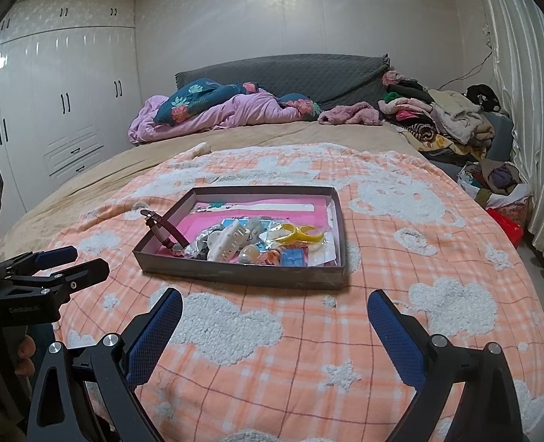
Between the spot at (x=358, y=403) and the spot at (x=297, y=345), which is at greater depth?
Answer: Probably the spot at (x=297, y=345).
Could you estimate how far the spot at (x=243, y=42) is from the camera?
Answer: About 1834 mm.
How far does the camera sit from the spot at (x=220, y=134)?
Answer: Somewhere near 1342 mm.
Estimate depth: the spot at (x=291, y=236).
Answer: I'd say 316 mm.
The spot at (x=253, y=117) vs the spot at (x=90, y=223): is the first one farther from the camera? (yes/no)
Answer: yes
